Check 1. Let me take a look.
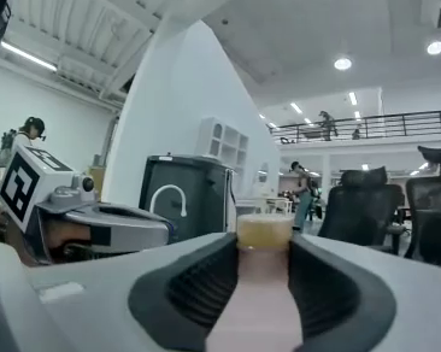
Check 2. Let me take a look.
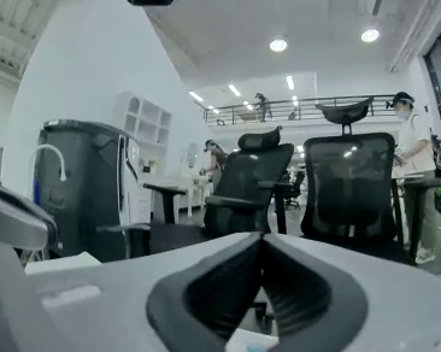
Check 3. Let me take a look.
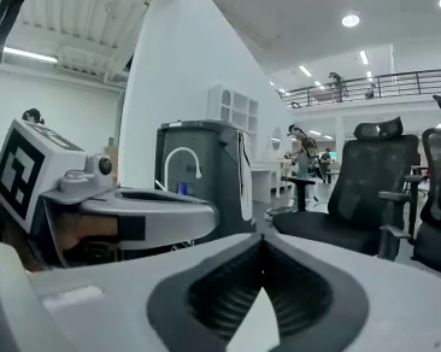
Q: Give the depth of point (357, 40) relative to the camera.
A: Roughly 3.94 m.
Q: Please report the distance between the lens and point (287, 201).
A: Somewhere near 3.57 m.
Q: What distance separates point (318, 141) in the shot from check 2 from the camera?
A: Its depth is about 0.97 m.
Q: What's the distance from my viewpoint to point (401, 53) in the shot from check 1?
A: 3.07 m from the camera.
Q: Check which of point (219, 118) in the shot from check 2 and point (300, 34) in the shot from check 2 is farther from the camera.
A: Farther: point (219, 118) in the shot from check 2
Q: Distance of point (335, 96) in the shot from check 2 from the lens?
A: Roughly 4.86 m.
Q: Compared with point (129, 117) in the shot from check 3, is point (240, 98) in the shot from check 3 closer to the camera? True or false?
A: false
